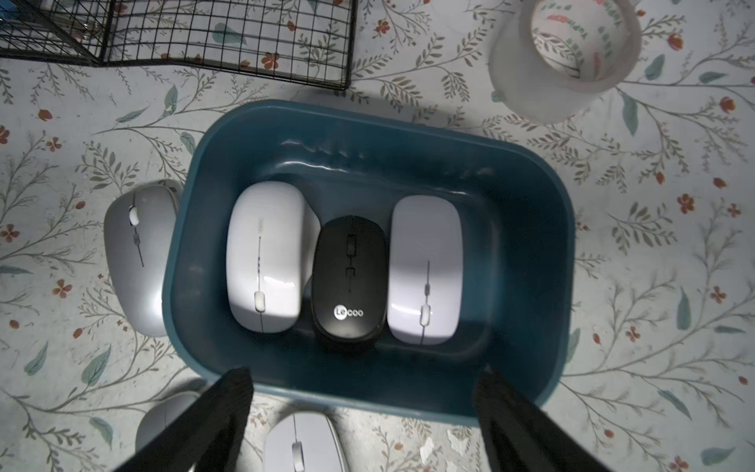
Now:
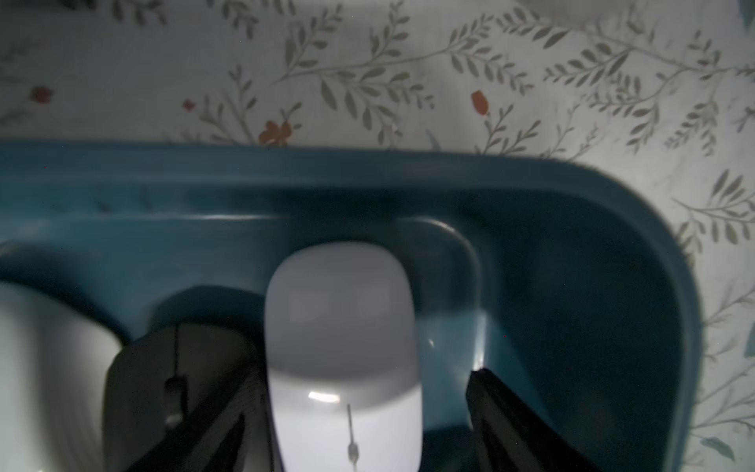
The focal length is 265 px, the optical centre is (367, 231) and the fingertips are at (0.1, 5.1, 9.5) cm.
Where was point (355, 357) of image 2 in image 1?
[433, 243]
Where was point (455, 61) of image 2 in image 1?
[484, 131]
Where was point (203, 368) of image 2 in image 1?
[364, 233]
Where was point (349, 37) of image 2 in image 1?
[438, 117]
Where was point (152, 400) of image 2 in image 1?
[341, 241]
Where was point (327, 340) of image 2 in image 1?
[421, 234]
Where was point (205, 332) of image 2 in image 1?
[365, 221]
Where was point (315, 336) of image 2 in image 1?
[415, 231]
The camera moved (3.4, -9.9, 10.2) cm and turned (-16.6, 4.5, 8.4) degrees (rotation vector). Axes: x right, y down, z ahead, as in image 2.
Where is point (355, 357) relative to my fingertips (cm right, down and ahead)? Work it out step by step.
In image 1: (433, 243)
Lens distortion: small
With the camera's turn undone = (433, 243) rotated by (16.6, -4.5, -8.4) degrees = (408, 157)
Disparity in y = 157 − 357 = -200 px
Pixels from centre = 157 − 231 = -74 px
Depth = (focal length × move down − pixels from centre × move ahead) ÷ disparity = (265 × (-9.9) − (-74) × 10.2) ÷ (-200) = (-2623.5 − (-754.8)) ÷ (-200) = -1868.7 ÷ (-200) = 9.3 cm
Right of the camera ≈ -0.4 cm
Down from the camera ≈ 4.1 cm
Offset = (right, down, depth) − fingertips = (-0.4, 4.1, 9.3) − (0.1, 5.1, 9.5) = (-0.5, -1.0, -0.2) cm
Would closing now pinch that exact spot? yes
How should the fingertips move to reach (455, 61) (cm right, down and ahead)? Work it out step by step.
In image 1: (484, 131)
Lens distortion: small, but non-square pixels can throw off triangulation
Depth ≈ 10.6 cm
Right of the camera ≈ 3.5 cm
Down from the camera ≈ -6.4 cm
Offset = (right, down, depth) − fingertips = (3.5, -6.4, 10.6) − (0.1, 5.1, 9.5) = (3.4, -11.5, 1.1) cm
Would closing now pinch that exact spot? no
